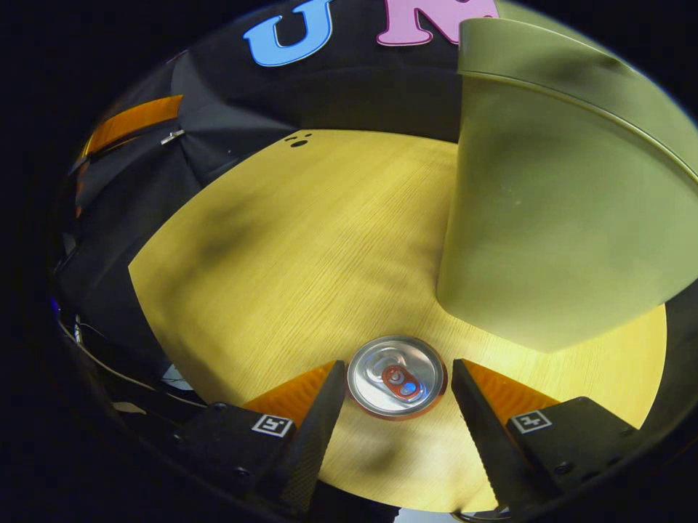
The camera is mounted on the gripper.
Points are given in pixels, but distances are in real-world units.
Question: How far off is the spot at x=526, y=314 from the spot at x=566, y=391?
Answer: around 0.135 m

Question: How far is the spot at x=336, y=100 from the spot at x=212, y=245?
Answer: around 0.524 m

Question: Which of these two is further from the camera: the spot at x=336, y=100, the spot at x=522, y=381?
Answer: the spot at x=336, y=100

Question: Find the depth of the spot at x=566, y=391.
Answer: around 0.124 m

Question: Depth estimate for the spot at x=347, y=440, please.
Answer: around 0.155 m

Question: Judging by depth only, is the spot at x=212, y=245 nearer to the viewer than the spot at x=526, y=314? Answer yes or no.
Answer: no

